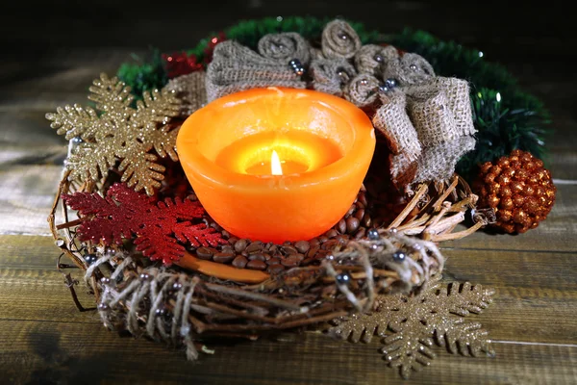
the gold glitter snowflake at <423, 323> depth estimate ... 18.9 in
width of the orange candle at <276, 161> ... 4.2 in
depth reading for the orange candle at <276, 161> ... 20.3 in
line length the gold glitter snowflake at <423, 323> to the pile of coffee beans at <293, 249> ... 3.2 in
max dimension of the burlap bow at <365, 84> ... 6.4 in
